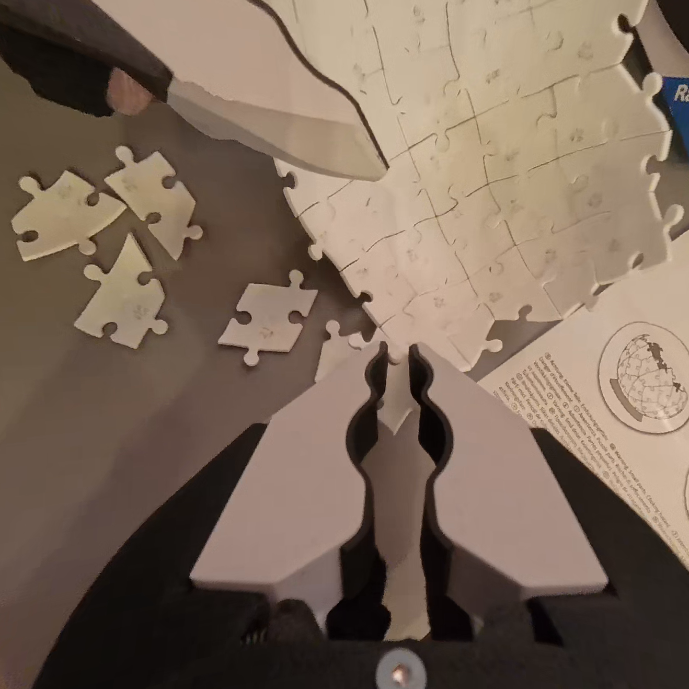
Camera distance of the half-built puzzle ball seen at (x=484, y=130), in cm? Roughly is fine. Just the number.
16
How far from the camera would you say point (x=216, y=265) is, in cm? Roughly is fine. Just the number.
18
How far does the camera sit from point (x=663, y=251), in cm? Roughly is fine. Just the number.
12
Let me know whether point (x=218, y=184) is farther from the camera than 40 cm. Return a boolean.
false
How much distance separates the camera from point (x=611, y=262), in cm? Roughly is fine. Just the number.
13
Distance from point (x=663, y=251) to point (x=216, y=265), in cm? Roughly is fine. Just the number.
16
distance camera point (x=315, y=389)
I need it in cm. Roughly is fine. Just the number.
11
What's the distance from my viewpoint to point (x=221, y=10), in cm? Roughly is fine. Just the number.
10
